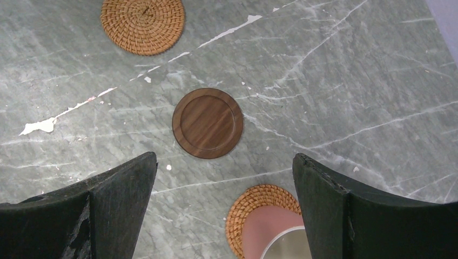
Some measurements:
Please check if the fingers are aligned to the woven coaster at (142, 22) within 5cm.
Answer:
No
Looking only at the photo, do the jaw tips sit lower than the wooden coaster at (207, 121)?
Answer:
Yes
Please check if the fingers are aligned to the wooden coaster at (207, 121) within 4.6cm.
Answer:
No
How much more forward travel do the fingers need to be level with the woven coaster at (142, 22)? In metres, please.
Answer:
0.202m
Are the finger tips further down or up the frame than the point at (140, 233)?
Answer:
Up
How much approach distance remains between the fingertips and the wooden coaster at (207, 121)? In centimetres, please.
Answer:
11.7cm
